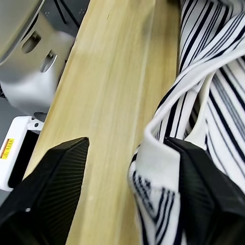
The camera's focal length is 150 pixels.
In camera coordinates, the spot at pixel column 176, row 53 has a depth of 162mm.
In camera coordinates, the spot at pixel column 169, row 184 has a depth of 68mm.
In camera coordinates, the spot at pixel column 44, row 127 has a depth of 172mm.
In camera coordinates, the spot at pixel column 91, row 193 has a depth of 125mm.
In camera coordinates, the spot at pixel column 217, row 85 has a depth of 120mm.
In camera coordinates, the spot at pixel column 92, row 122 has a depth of 156mm.
